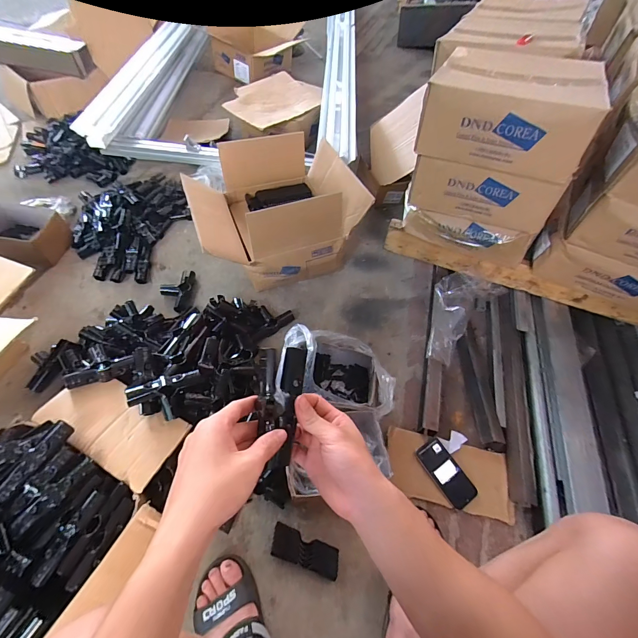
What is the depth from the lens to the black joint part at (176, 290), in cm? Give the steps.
Edges: (160, 294), (195, 274)
True size across the line of sight ~ 11.6 cm
Size in the image = sqrt((195 - 160)**2 + (294 - 274)**2) = 40 px
Focal length ~ 340 px
Distance = focal length * true size / size in the image = 340 * 11.6 / 40 = 98.6 cm
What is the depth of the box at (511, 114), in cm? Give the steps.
Edges: (426, 89), (601, 125)
True size across the line of sight ~ 38.8 cm
Size in the image = sqrt((601 - 426)**2 + (125 - 89)**2) = 179 px
Distance = focal length * true size / size in the image = 340 * 38.8 / 179 = 73.7 cm
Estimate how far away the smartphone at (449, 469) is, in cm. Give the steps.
Edges: (423, 444), (469, 503)
True size across the line of sight ~ 16.7 cm
Size in the image = sqrt((469 - 423)**2 + (503 - 444)**2) = 75 px
Distance = focal length * true size / size in the image = 340 * 16.7 / 75 = 75.7 cm
